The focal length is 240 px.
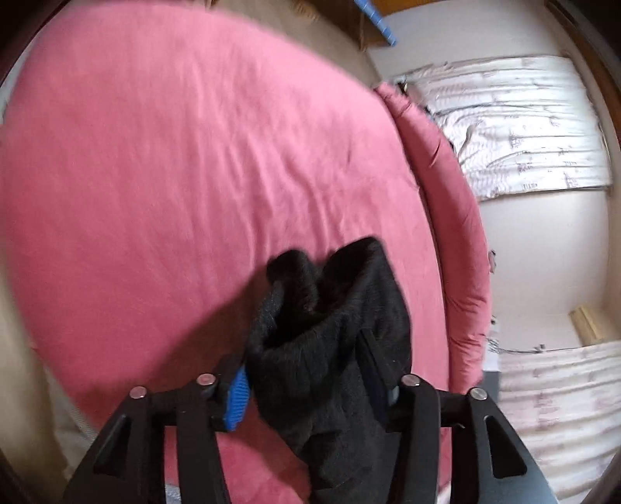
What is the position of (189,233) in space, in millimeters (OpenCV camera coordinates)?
(-71, -22, 132)

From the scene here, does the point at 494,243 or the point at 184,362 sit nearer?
the point at 184,362

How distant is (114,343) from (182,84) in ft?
0.593

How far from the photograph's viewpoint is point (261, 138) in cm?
18.2

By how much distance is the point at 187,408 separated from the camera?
6.3 cm

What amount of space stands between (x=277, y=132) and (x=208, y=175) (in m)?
0.094

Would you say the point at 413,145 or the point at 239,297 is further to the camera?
the point at 413,145

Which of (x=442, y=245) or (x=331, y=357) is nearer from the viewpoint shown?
(x=331, y=357)

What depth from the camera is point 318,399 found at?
4.74 inches

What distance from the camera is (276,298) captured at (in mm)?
137

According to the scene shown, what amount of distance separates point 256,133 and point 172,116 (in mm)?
76

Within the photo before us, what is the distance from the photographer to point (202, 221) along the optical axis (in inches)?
5.48

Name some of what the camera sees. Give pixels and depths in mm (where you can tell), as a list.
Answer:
- pink bed sheet (175, 155): 124 mm
- black fleece pants (330, 295)
- rolled pink quilt (458, 233): 607 mm

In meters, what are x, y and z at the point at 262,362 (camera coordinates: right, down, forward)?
(-0.020, 0.042, 0.102)

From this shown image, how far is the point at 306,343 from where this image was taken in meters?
0.109

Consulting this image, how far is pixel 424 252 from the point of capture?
55.1cm

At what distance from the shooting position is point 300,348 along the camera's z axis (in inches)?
4.22

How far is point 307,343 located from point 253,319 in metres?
0.067
